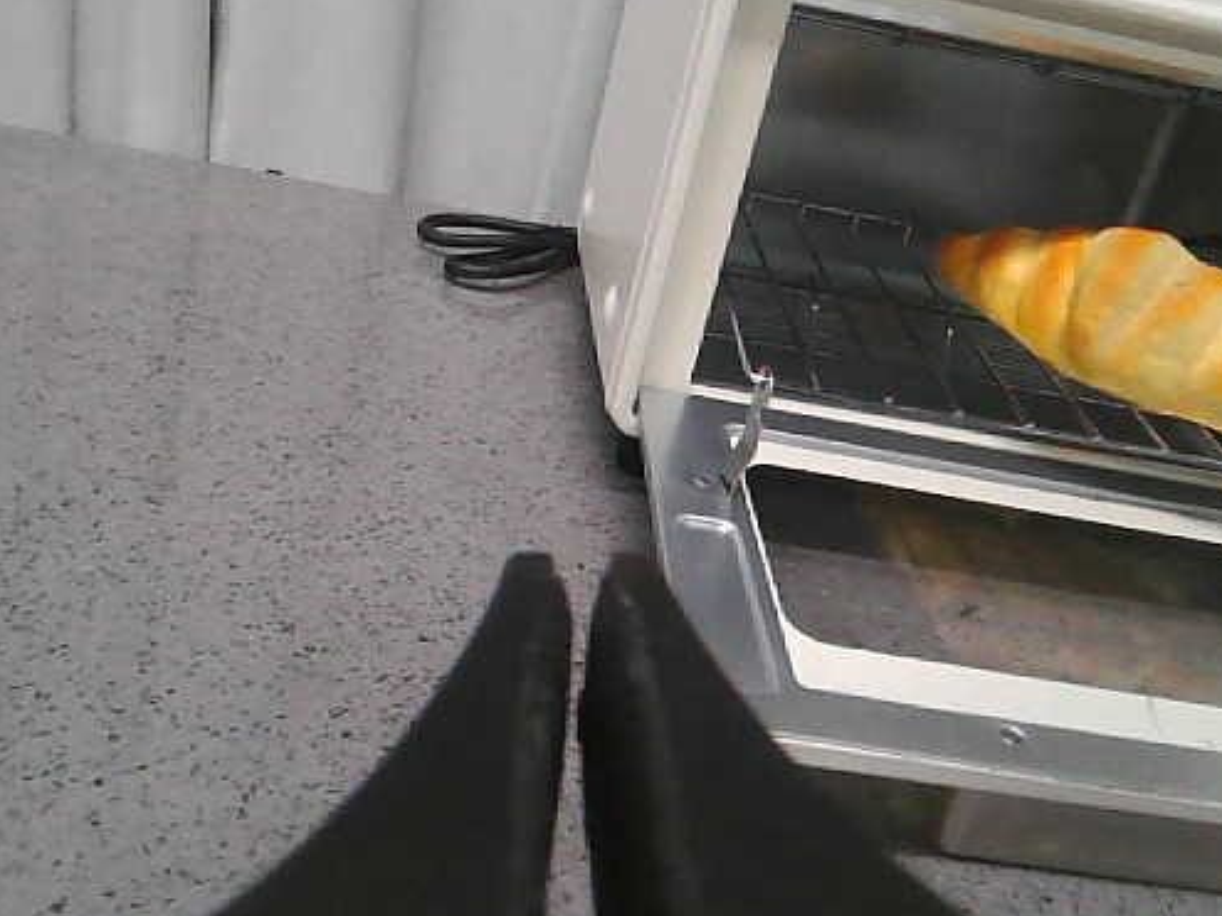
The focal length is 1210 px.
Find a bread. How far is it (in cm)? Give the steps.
Position in the image: (1136, 319)
Endpoints: (1136, 403), (1196, 260)
Size in pixels = sqrt((1196 - 1136)**2 + (403 - 260)**2) = 155 px
Actual size ~ 5.4 cm
Distance = focal length * actual size / size in pixels = 1210 * 5.4 / 155 = 42.2 cm
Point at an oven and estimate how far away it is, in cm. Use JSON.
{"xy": [1070, 616], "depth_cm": 42.7}
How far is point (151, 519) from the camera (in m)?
0.37
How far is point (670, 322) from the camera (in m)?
0.41
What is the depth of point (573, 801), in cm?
10.4
